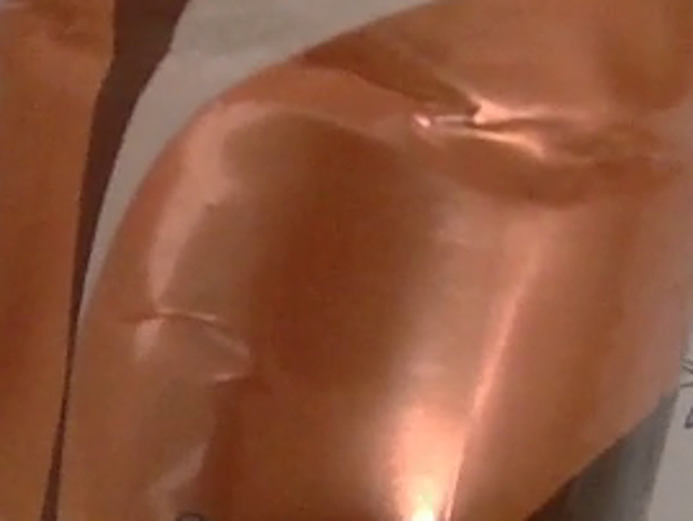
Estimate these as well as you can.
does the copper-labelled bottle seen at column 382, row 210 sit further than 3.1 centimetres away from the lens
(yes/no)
Yes.
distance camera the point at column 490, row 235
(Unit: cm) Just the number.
6.7
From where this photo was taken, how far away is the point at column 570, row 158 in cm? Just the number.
6.8
